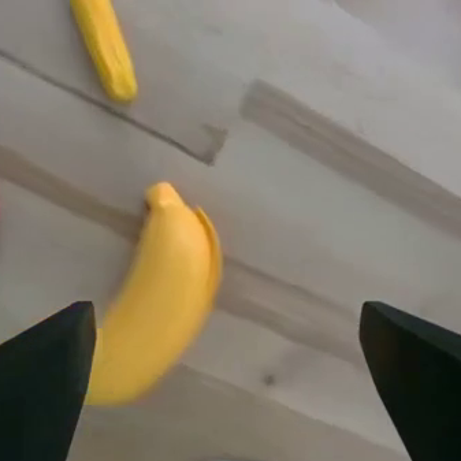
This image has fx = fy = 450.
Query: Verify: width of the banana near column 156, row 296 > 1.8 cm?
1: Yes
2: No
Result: 1: Yes
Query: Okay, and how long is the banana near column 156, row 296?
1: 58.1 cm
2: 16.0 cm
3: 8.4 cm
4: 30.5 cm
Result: 3: 8.4 cm
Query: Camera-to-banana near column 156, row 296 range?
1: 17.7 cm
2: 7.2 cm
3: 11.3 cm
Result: 1: 17.7 cm
